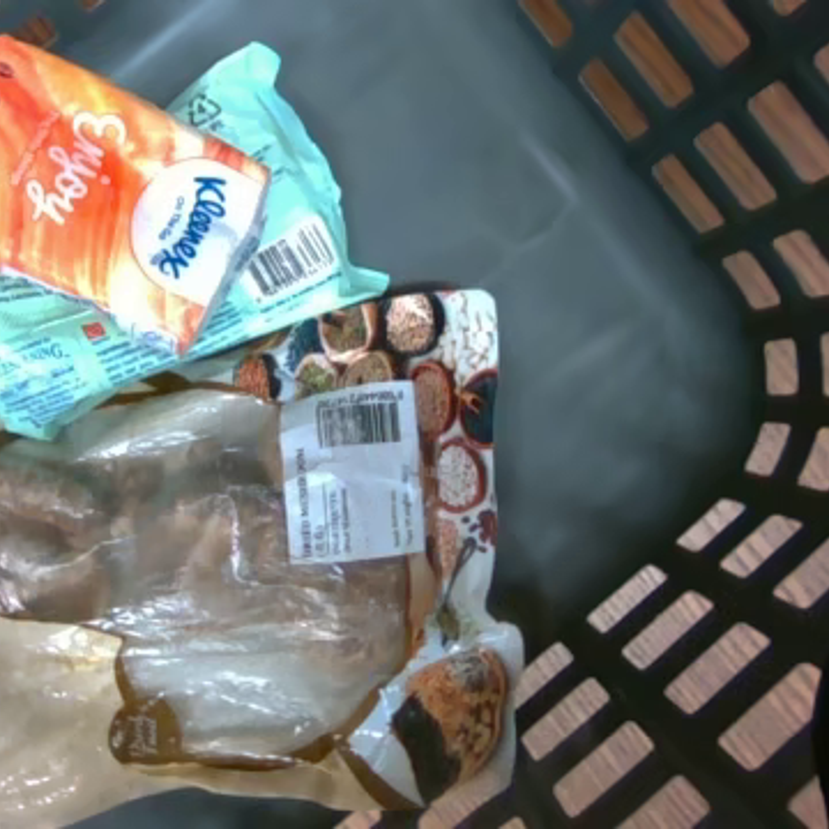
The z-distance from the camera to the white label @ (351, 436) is 0.22 m.
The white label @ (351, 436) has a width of 0.04 m.
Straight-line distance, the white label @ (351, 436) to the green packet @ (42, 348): 0.09 m.
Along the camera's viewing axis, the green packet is 0.21 m out.
